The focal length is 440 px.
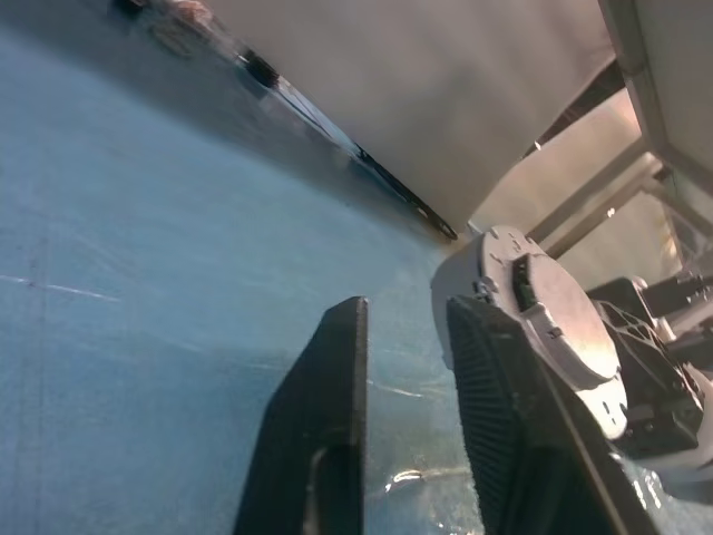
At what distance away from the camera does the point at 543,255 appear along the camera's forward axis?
187 millimetres

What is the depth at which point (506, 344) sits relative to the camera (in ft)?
0.248

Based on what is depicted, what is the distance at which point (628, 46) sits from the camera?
603 mm

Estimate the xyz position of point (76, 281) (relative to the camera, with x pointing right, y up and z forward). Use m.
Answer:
(-0.124, -0.004, 0.190)

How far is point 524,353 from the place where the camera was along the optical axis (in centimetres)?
7.4

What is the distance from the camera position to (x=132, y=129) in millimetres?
321

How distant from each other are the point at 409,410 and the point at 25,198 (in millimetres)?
258

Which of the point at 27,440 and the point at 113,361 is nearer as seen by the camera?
the point at 27,440

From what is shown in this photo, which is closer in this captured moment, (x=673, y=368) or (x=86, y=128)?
(x=673, y=368)

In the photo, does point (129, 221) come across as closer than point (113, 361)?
No

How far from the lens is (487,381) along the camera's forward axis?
73 mm

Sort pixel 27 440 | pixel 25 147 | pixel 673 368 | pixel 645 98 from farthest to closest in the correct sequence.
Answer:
pixel 645 98
pixel 25 147
pixel 673 368
pixel 27 440

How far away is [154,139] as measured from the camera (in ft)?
1.097

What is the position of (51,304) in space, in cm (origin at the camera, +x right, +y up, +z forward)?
(-12.3, -1.4, 17.4)

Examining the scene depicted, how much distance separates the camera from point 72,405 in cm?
15.2

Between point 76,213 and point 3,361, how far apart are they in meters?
0.098

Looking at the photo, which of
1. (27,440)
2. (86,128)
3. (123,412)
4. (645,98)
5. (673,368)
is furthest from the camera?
(645,98)

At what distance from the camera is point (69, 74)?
316 mm

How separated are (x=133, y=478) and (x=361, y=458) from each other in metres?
0.126

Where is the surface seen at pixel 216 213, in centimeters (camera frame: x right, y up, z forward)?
(-10.3, 4.2, 32.0)

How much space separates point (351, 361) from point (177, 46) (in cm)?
61.0

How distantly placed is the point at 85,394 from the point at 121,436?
0.021 metres

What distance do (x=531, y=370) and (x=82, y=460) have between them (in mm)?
146
